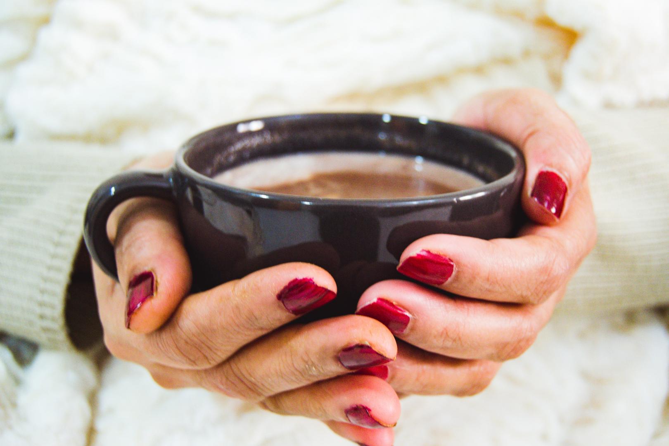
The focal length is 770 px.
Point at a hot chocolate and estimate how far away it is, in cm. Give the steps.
Pixel: (348, 176)
Endpoints: (216, 176), (481, 182)
Span in pixels = sqrt((481 - 216)**2 + (182 - 176)**2) = 265 px
Real span ~ 10.5 cm
Depth = focal length * real span / span in pixels = 770 * 10.5 / 265 = 30.5 cm
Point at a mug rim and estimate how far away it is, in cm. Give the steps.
Pixel: (353, 202)
Endpoints: (176, 160), (522, 170)
Span in pixels = sqrt((522 - 176)**2 + (170 - 160)**2) = 346 px
Real span ~ 10.2 cm
Depth = focal length * real span / span in pixels = 770 * 10.2 / 346 = 22.7 cm
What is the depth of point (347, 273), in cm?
22.4
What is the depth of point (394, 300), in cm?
22.8
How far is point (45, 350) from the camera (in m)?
0.320
